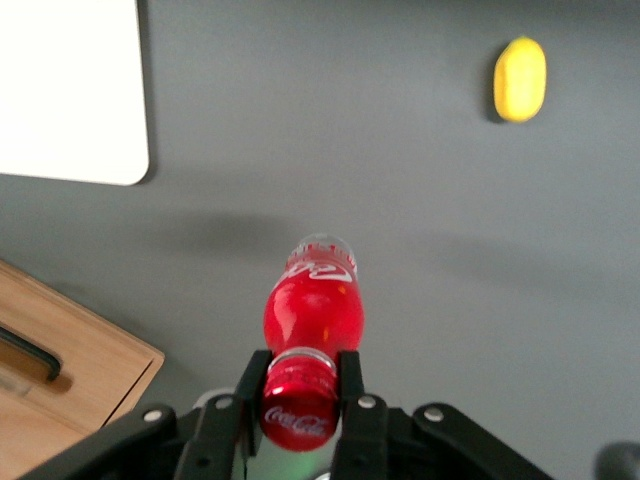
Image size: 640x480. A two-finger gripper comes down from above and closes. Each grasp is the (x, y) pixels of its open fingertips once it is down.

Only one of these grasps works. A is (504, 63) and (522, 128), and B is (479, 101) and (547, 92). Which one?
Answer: B

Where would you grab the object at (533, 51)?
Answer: [[475, 86], [553, 72]]

